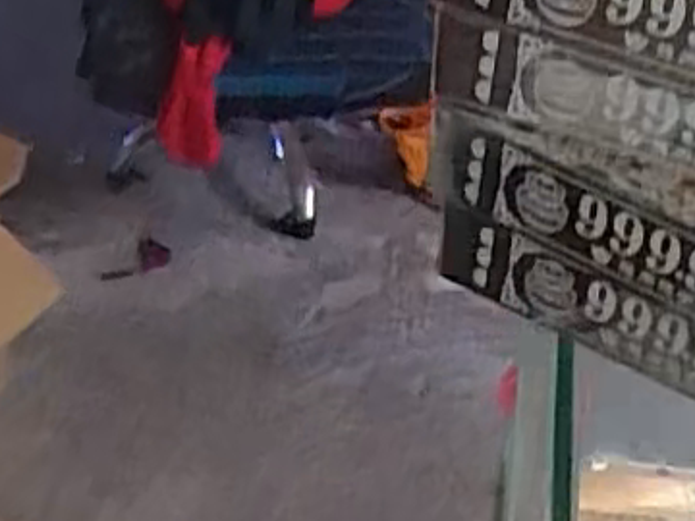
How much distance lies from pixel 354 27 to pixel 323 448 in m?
0.600

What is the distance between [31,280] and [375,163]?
0.741 m

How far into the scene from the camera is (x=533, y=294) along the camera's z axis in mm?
536

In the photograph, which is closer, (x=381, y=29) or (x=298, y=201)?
(x=381, y=29)

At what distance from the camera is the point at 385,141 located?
2164 millimetres

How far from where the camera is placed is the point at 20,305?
5.652 ft

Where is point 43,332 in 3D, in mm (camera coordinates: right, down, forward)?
(-457, 109, 1890)

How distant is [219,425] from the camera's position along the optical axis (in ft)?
6.016

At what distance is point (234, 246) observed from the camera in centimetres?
219.7

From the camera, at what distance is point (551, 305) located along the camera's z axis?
535 millimetres

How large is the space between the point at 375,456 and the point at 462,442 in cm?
12.9

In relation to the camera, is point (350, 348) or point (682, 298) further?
point (350, 348)

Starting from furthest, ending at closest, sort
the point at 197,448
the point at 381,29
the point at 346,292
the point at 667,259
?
the point at 346,292, the point at 197,448, the point at 381,29, the point at 667,259

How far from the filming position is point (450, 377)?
6.169 ft

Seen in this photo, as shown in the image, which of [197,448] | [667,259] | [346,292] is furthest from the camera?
[346,292]

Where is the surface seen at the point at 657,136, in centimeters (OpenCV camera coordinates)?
(12.1, -4.9, 47.4)

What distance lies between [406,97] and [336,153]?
55.7 cm

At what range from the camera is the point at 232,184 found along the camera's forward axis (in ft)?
7.196

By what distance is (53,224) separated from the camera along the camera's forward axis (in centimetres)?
207.6

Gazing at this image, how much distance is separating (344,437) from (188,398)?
0.248m

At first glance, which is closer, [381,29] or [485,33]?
[485,33]

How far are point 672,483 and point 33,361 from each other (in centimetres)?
131.2

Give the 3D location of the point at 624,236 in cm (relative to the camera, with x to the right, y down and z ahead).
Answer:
(11.1, -1.0, 48.5)
